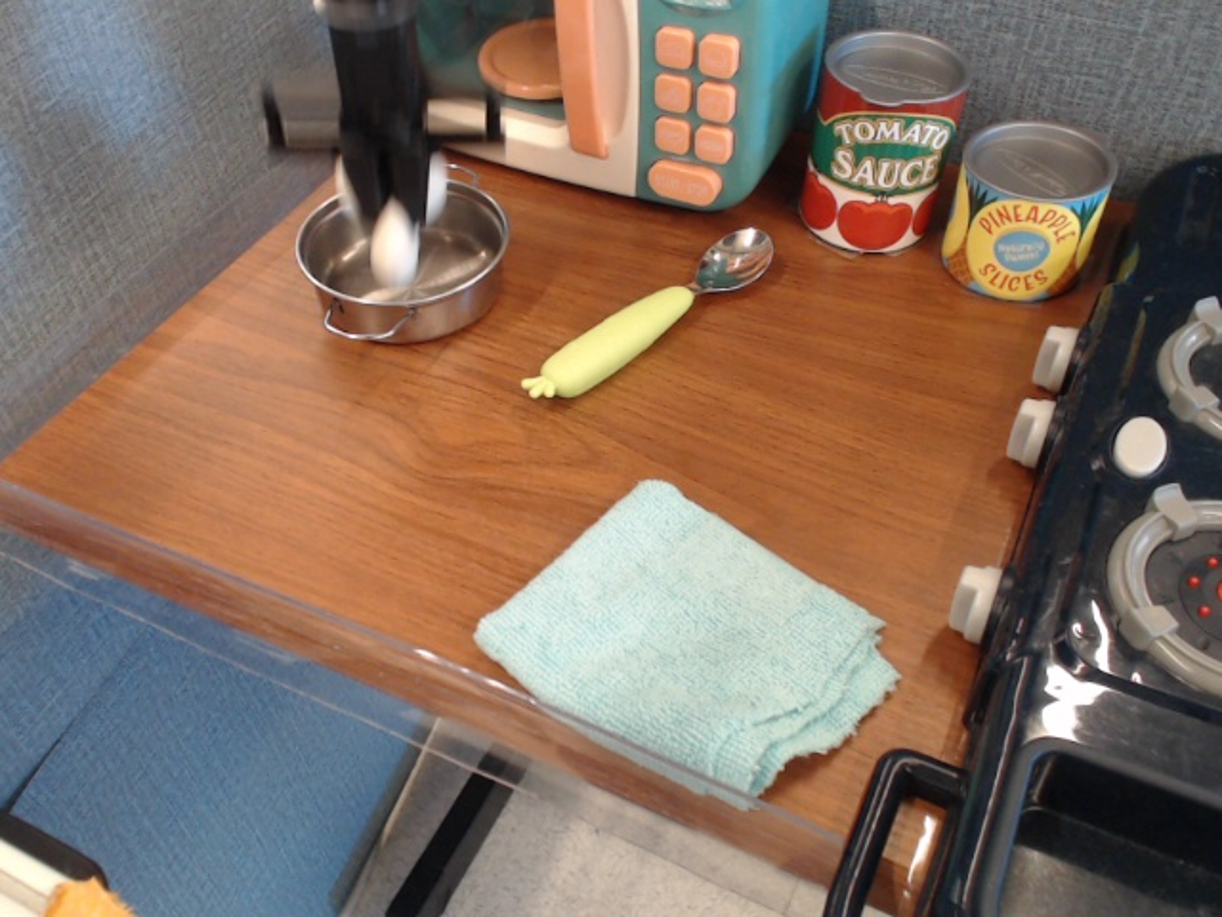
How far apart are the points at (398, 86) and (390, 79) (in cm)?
0.4
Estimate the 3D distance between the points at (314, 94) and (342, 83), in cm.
1.5
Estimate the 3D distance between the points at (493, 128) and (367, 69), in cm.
5.8
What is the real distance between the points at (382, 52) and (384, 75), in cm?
1.0
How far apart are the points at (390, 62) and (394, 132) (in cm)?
3.8
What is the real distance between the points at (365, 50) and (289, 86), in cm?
4.2
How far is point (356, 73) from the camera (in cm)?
45.8
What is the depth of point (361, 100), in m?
0.47
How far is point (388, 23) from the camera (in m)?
0.44
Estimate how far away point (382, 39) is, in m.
0.45
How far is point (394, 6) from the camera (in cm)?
43.2
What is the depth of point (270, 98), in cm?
47.1
